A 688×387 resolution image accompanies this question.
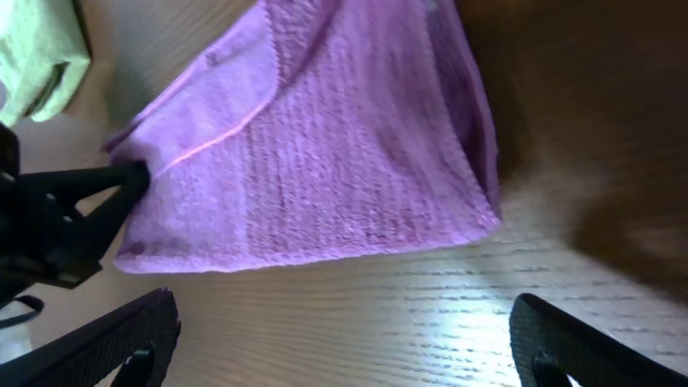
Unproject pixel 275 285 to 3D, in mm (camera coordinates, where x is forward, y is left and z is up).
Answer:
(205, 38, -55)

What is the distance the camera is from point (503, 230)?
123 mm

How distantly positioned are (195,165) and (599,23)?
218mm

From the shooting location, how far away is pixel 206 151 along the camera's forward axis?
22.0 centimetres

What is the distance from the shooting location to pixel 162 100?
239 millimetres

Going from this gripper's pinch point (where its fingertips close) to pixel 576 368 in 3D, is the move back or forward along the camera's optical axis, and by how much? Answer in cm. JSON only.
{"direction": "back", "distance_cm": 2.9}

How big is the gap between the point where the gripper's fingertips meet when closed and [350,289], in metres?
0.076

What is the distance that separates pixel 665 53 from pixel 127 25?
0.346 m

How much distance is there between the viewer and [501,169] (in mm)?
121

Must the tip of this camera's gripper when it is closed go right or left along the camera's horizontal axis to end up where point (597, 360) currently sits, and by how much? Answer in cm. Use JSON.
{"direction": "right", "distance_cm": 4.7}

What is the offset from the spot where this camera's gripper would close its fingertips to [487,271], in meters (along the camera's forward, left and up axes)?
(0.033, -0.054, 0.006)

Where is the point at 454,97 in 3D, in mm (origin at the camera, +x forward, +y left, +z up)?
(127, -41, 34)

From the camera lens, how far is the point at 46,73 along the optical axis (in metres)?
0.346

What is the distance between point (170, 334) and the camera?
0.307 feet

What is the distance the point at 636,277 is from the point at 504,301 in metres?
0.039

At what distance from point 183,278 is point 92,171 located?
4.17 inches

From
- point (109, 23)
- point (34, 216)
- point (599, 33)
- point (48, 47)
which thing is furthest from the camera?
point (48, 47)

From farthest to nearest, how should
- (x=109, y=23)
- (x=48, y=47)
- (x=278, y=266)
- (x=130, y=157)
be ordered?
(x=48, y=47), (x=109, y=23), (x=130, y=157), (x=278, y=266)

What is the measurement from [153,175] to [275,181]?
0.137 meters

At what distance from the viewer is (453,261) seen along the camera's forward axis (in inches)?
5.34

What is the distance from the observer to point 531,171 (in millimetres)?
116

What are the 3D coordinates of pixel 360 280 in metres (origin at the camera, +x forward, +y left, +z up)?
(0.165, -0.009, -0.042)

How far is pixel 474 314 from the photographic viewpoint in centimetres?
13.3

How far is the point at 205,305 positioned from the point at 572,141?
0.249 metres

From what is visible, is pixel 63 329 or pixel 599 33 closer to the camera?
pixel 599 33

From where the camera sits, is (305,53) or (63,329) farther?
(63,329)

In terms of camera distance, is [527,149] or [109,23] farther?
[109,23]
